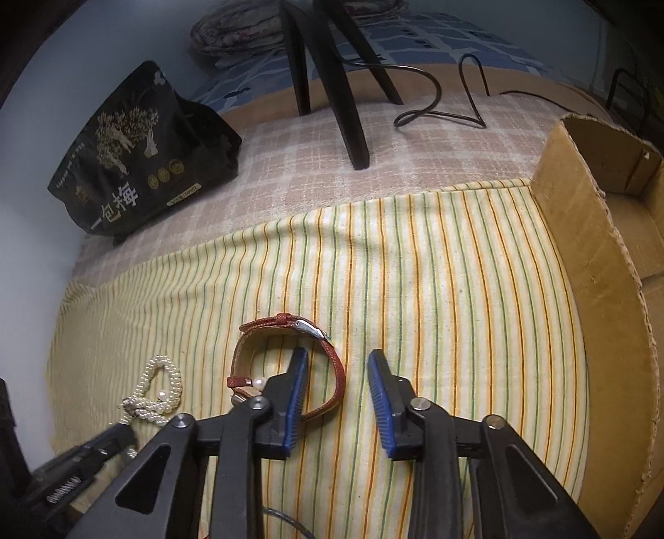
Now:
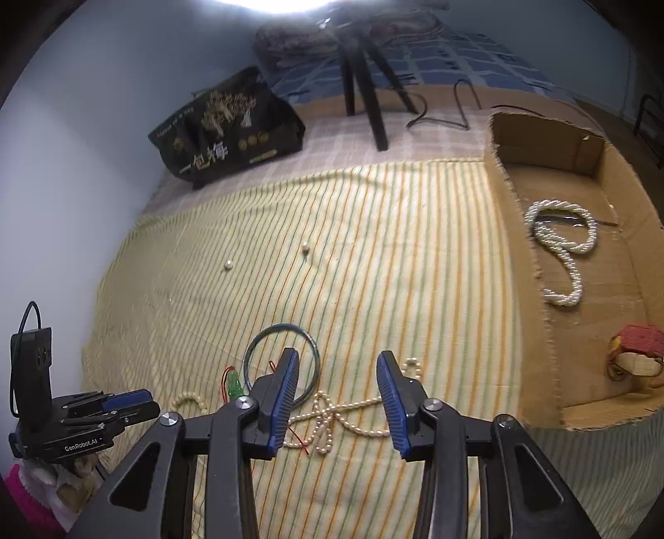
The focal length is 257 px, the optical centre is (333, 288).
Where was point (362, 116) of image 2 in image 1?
[322, 114]
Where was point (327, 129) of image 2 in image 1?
[272, 139]
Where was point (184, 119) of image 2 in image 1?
[78, 159]
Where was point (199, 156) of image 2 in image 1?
[107, 206]
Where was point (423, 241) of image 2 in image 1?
[469, 371]
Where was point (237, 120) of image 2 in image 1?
[139, 148]
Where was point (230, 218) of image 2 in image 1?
[149, 307]
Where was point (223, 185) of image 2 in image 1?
[141, 241]
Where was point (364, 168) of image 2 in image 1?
[339, 212]
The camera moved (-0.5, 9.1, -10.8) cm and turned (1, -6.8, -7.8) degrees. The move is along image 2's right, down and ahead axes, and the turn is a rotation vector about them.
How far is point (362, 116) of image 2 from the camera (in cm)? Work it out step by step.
In image 1: (322, 114)
Lens distortion: too large to triangulate
Depth ≈ 33.7 cm
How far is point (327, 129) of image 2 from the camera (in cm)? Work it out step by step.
In image 1: (272, 139)
Lens distortion: too large to triangulate
Depth ≈ 34.6 cm
